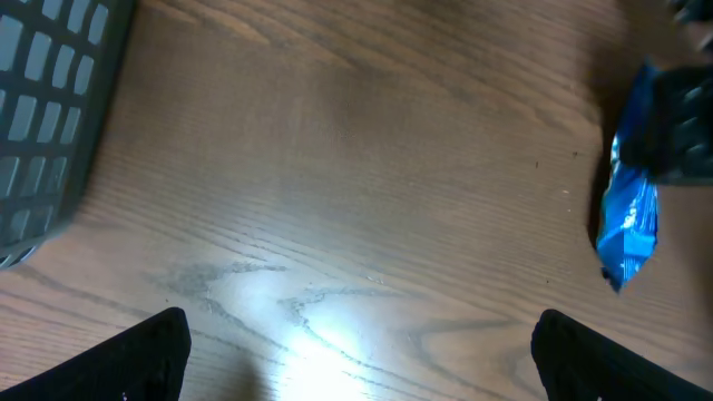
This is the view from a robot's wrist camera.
> Is the gripper to the left of the blue packet in the image? (Y/N)
Y
> If we only count the gripper's forward direction, how far is the blue packet from the fingertips (centimetres)?
20.3 cm
